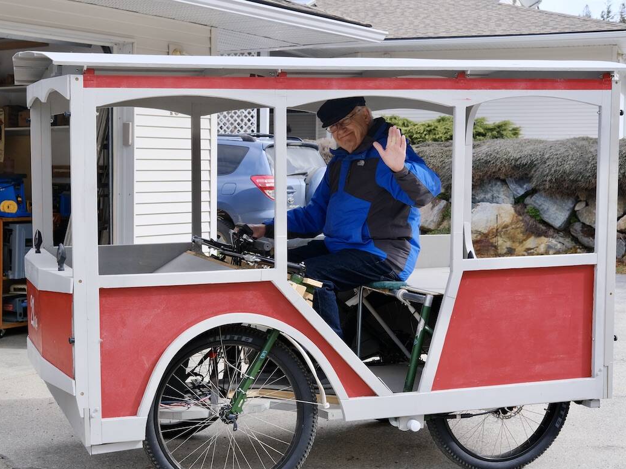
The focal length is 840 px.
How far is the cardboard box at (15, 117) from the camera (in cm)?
846.9
